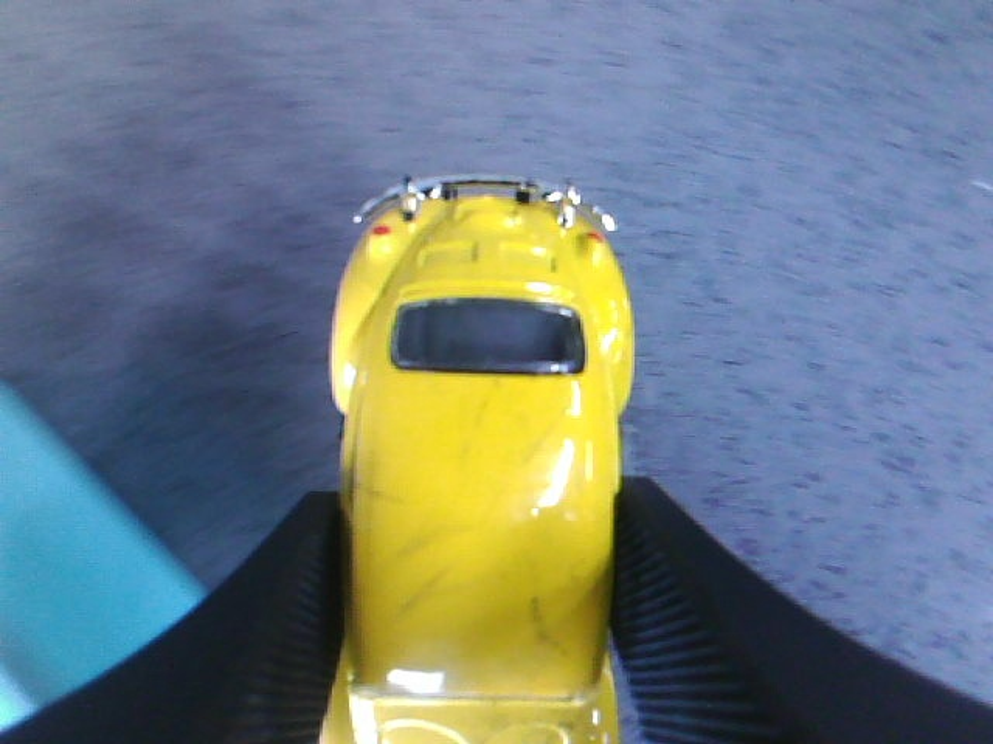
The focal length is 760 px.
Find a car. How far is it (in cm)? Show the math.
Location: (484, 326)
Endpoints: (340, 458), (619, 462)
Size in the image = sqrt((619 - 340)**2 + (462 - 458)**2) = 279 px
Actual size ~ 3.9 cm
Distance = focal length * actual size / size in the image = 760 * 3.9 / 279 = 10.6 cm
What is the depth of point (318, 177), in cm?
27.6
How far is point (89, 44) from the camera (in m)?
0.292
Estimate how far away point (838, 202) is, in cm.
24.9
